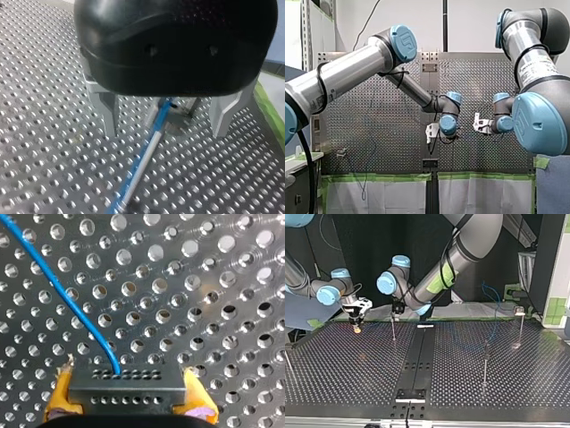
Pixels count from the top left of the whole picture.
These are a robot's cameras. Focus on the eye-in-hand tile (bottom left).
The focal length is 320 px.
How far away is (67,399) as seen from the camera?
116mm

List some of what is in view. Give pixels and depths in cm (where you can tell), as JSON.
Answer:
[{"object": "blue cable", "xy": [53, 279]}, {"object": "table", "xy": [241, 279], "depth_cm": 19.4}, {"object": "black connector", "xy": [126, 396], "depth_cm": 11.3}]

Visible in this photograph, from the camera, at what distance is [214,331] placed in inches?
8.22

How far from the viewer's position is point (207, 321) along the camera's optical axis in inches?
8.13

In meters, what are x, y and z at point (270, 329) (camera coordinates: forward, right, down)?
(0.201, 0.076, 0.005)

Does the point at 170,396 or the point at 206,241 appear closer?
the point at 170,396

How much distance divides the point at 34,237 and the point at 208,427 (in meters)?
0.172

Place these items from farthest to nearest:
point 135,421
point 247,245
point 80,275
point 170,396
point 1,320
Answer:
point 1,320
point 80,275
point 247,245
point 170,396
point 135,421

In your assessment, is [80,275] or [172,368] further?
[80,275]

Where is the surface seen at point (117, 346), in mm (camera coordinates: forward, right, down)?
(225, -18, 18)

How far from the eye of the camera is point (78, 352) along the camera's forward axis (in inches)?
9.14

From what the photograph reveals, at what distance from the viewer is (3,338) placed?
24.0 cm

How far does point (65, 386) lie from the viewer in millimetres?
122

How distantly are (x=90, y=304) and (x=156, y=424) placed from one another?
0.149 meters

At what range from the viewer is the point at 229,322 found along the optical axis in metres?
0.204

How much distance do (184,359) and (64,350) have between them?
0.286 ft

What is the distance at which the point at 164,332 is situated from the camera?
21.4cm

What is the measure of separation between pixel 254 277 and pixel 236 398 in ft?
0.273
